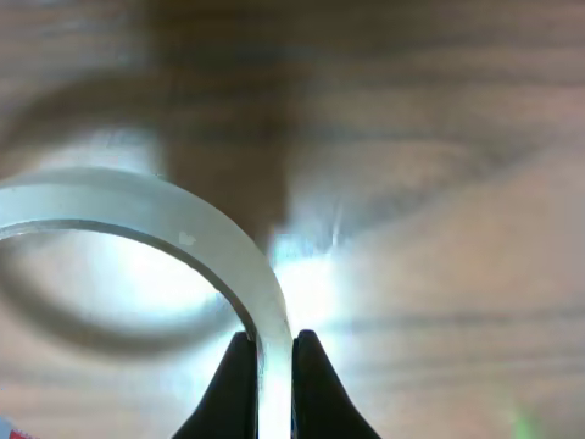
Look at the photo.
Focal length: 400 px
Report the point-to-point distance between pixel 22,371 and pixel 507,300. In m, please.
Roughly 0.175 metres.

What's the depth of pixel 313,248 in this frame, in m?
Looks like 0.127 metres.

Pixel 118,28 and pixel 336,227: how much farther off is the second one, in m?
Around 0.030 metres, I think.

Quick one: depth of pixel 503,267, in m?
Around 0.139 metres.

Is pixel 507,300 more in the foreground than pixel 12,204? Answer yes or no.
no

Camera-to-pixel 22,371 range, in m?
The camera is 0.135 metres from pixel 22,371.

